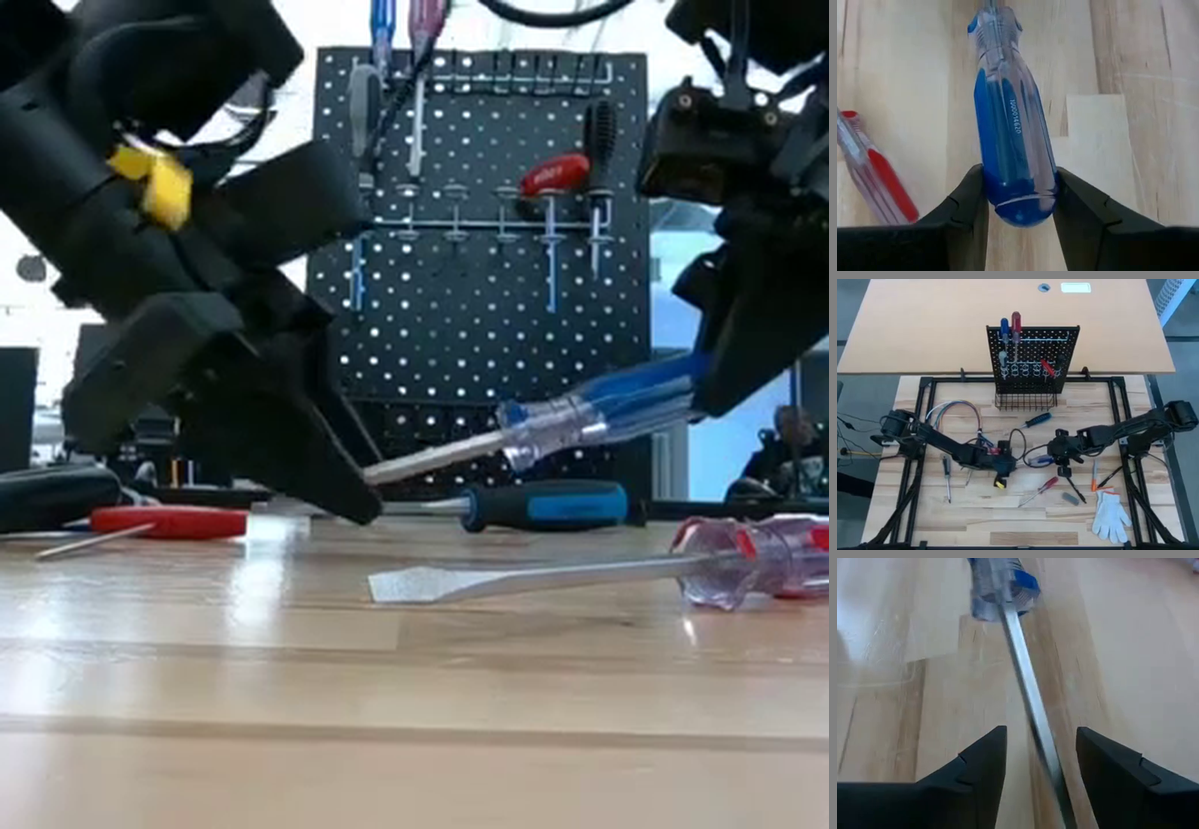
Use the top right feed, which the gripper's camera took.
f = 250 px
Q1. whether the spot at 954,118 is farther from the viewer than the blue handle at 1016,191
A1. Yes

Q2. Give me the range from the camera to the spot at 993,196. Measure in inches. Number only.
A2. 3.5

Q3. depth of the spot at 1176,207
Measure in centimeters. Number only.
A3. 17.3

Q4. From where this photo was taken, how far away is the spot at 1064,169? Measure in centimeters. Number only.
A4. 10.1

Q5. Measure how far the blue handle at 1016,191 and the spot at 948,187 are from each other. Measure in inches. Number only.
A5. 3.9

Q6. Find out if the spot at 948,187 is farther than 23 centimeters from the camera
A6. No

